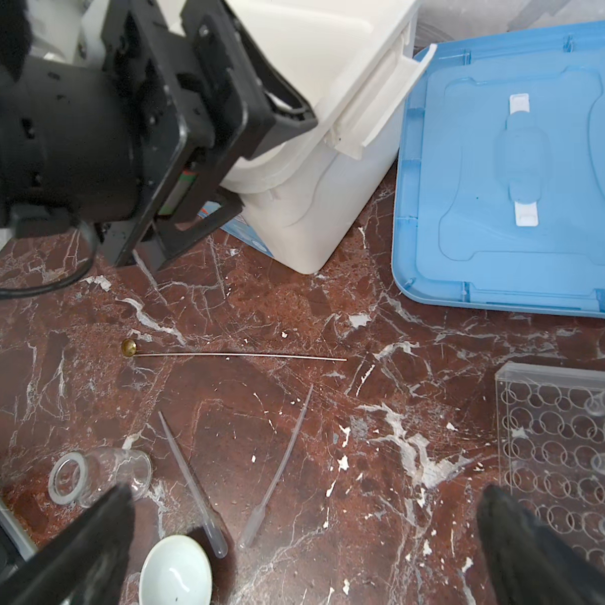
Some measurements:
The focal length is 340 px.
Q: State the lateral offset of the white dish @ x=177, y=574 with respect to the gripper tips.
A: Left by 10.2 cm.
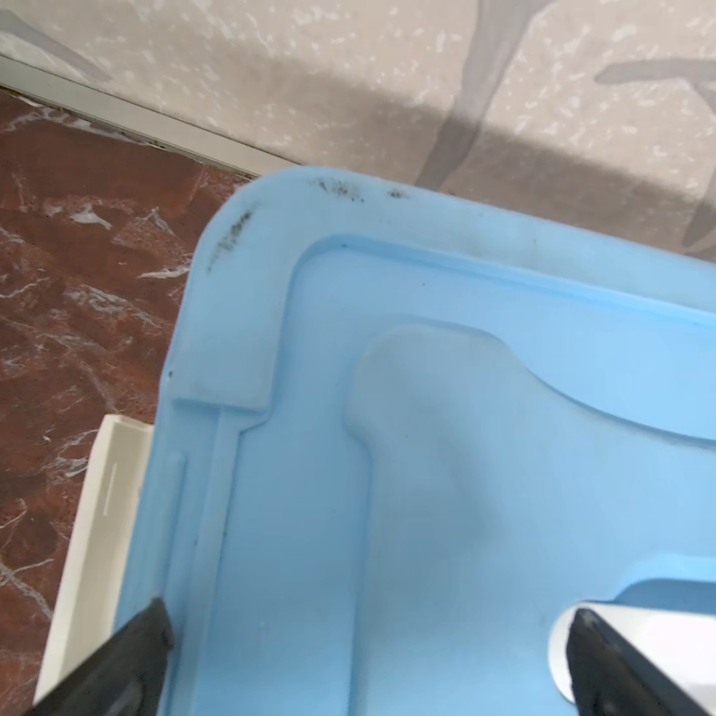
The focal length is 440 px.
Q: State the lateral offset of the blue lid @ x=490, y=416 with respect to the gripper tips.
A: Right by 3.7 cm.
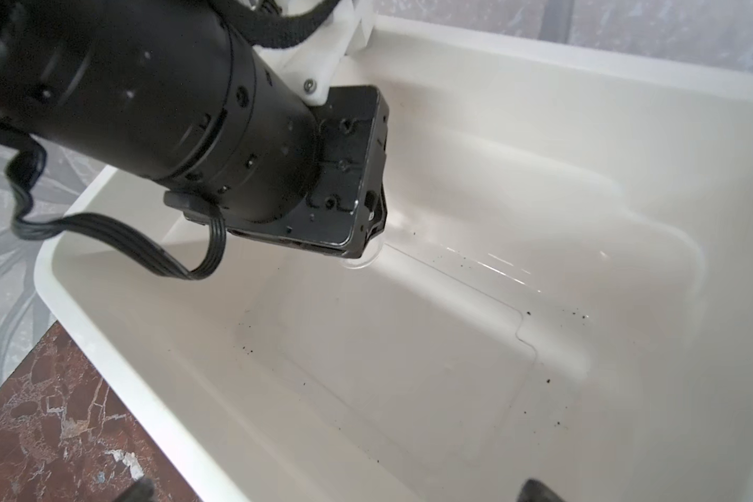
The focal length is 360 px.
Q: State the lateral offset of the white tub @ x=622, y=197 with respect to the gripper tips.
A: Right by 15.3 cm.
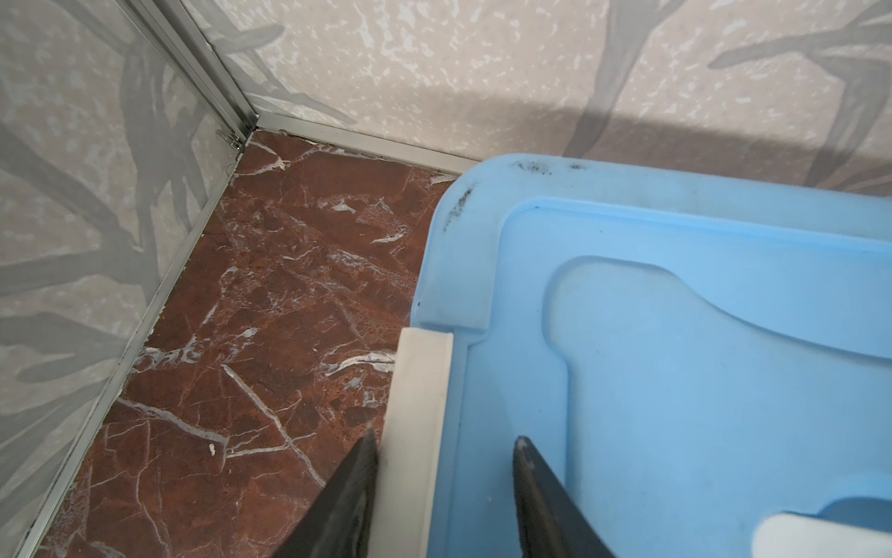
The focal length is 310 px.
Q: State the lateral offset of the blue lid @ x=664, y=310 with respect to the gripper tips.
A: Right by 7.8 cm.
